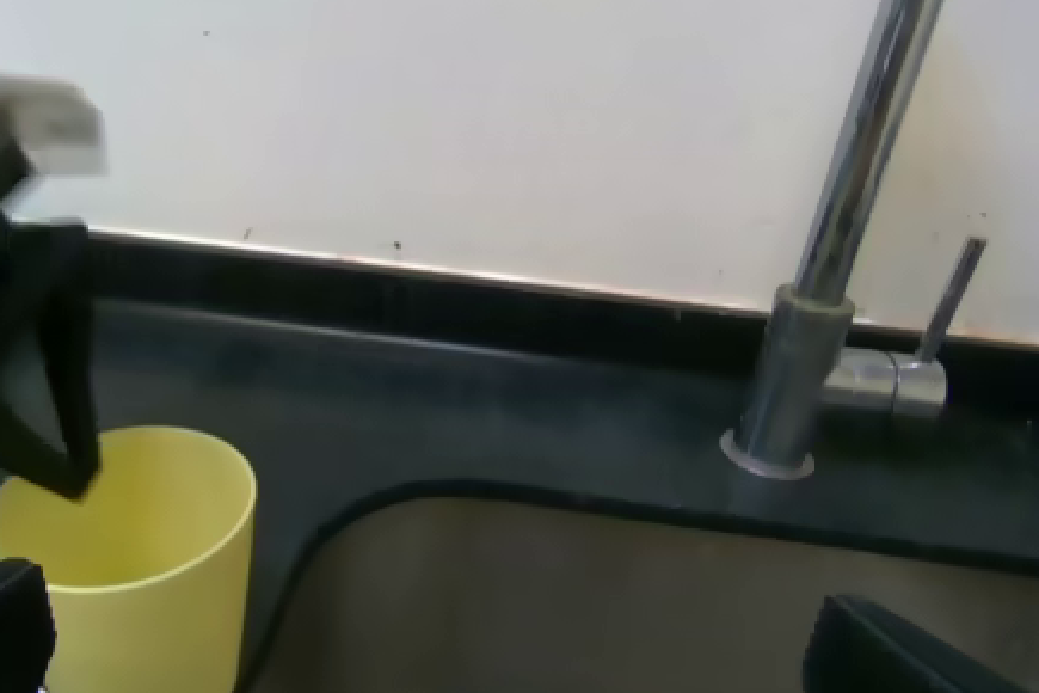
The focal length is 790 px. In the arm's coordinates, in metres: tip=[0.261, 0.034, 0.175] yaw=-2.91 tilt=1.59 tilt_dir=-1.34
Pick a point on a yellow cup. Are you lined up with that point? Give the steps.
Yellow cup: at (142, 548)
Going straight down, the gripper lands: below the picture
Error right in the picture ≈ -0.101 m
Error up in the picture ≈ 0.140 m
Picture right, in the arm's axes = (cos(yaw), sin(yaw)) = (cos(-2.91), sin(-2.91)) = (-0.973, -0.230)
Picture up, in the arm's axes = (-sin(yaw), cos(yaw)) = (0.230, -0.973)
Move = error right · picture right + error up · picture up = -0.101 · (-0.973, -0.230) + 0.140 · (0.230, -0.973) = (0.130, -0.113) m
Goal = tip + move = (0.261, 0.034) + (0.130, -0.113) = (0.391, -0.079) m
Distance to move = √(0.130² + (-0.113)²) = 0.172 m
Lined up (within 0.02 m)? 0.172 ≥ 0.02, so no
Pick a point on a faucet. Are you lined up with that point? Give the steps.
Faucet: at (818, 373)
Going straight down, the gripper lands: below the picture
Error right in the picture ≈ 0.191 m
Error up in the picture ≈ 0.263 m
Picture right, in the arm's axes = (cos(yaw), sin(yaw)) = (cos(-2.91), sin(-2.91)) = (-0.973, -0.230)
Picture up, in the arm's axes = (-sin(yaw), cos(yaw)) = (0.230, -0.973)
Move = error right · picture right + error up · picture up = 0.191 · (-0.973, -0.230) + 0.263 · (0.230, -0.973) = (-0.125, -0.300) m
Goal = tip + move = (0.261, 0.034) + (-0.125, -0.300) = (0.136, -0.266) m
Distance to move = √((-0.125)² + (-0.300)²) = 0.325 m
Lined up (within 0.02 m)? 0.325 ≥ 0.02, so no
